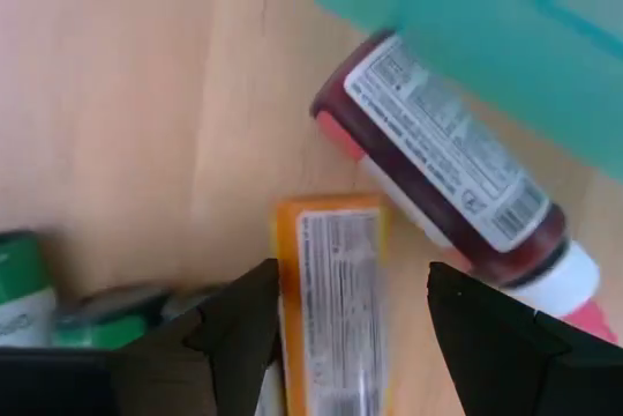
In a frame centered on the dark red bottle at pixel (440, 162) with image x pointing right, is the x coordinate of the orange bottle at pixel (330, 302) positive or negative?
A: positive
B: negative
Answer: B
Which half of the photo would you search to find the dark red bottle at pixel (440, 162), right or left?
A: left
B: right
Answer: B
